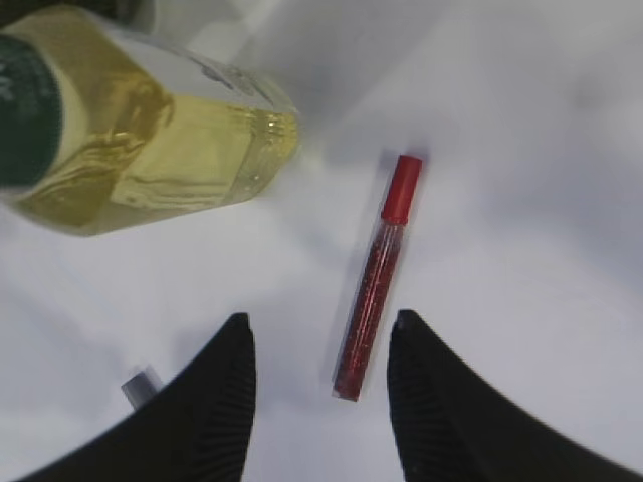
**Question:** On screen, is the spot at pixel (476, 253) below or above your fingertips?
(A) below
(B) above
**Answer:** B

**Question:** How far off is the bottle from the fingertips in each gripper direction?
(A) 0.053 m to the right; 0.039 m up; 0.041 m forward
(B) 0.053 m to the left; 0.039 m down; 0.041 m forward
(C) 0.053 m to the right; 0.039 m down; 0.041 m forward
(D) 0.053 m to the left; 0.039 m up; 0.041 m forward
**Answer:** D

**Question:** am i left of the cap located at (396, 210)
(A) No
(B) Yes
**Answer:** B

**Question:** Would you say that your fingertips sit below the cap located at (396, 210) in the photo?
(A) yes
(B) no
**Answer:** A

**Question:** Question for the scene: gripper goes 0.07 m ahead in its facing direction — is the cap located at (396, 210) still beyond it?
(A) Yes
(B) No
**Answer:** A

